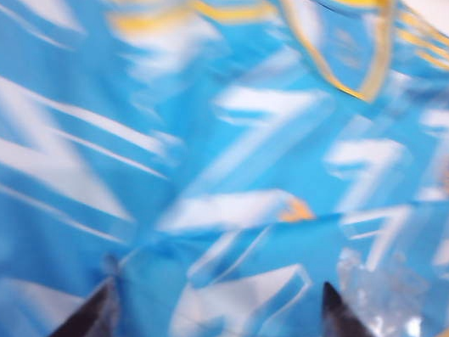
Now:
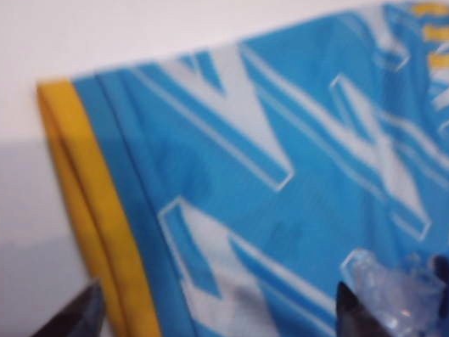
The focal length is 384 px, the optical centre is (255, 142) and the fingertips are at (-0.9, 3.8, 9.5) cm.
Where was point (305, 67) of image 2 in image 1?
out of view
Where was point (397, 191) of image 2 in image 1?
[80, 194]
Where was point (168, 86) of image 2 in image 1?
out of view
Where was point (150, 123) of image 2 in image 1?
out of view
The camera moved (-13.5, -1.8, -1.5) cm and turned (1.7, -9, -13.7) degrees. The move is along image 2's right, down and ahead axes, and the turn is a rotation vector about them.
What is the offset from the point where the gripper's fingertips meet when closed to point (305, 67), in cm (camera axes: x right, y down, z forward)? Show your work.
Match in image 1: out of view, so can't triangulate
Estimated depth ≈ 20.9 cm
Right of the camera = (x - centre x) · depth / focal length = (305 - 255) · 20.9 / 384 = 2.7 cm
Down from the camera = (y - centre y) · depth / focal length = (67 - 142) · 20.9 / 384 = -4.1 cm
From the fingertips = (right, down, depth) - fingertips = (2.7, -4.1, 20.9) - (-0.9, 3.8, 9.5) = (3.6, -7.9, 11.4) cm
Would the fingertips close on that exact spot? no
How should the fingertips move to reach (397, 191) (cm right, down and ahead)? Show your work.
Match in image 1: (80, 194)
Lens distortion: small
With the camera's turn undone = (80, 194) rotated by (-1.7, 9, 13.7) degrees = (140, 168)
Parallax in x = 140 - 397 = -257 px
Pixels from centre = 140 - 255 = -115 px
Depth = (focal length · move right - pixels from centre · move ahead) / parallax = (384 · (-13.5) - (-115) · (-1.5)) / (-257) = (-5184 - 172.5) / (-257) = -5356.5 / (-257) = 20.8 cm
Right of the camera = (x - centre x) · depth / focal length = (397 - 255) · 20.8 / 384 = 7.7 cm
Down from the camera = (y - centre y) · depth / focal length = (191 - 142) · 20.8 / 384 = 2.7 cm
From the fingertips = (right, down, depth) - fingertips = (7.7, 2.7, 20.8) - (-0.9, 3.8, 9.5) = (8.6, -1.1, 11.3) cm
Would the fingertips close on that exact spot? no
